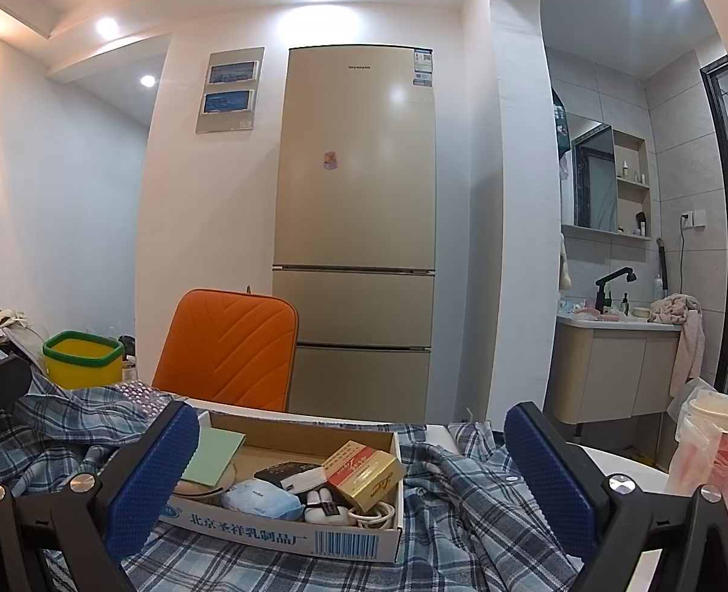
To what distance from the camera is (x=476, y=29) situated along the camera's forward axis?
1353mm

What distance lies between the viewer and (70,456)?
0.28 meters

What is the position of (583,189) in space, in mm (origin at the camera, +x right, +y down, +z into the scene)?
(1128, -541, 1598)

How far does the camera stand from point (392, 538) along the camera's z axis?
23.7 centimetres

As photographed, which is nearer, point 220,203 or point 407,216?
point 407,216

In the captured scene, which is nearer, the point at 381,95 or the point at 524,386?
the point at 381,95

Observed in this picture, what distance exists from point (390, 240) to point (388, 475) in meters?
0.92

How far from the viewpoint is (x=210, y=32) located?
160.1cm

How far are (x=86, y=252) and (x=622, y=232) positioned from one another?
12.819 ft

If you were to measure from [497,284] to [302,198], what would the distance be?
73.8cm

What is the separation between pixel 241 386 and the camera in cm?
62.6

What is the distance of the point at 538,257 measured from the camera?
122.0cm

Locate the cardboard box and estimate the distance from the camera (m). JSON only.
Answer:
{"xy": [292, 538], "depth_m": 0.242}

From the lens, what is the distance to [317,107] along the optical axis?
44.54 inches

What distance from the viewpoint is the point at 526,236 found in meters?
1.22

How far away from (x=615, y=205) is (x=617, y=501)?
6.733 feet

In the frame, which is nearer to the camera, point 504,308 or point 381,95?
point 381,95

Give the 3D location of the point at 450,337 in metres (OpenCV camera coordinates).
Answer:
(0.407, 0.196, 1.698)

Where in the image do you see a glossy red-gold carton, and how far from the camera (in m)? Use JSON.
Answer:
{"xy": [364, 472], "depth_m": 0.308}
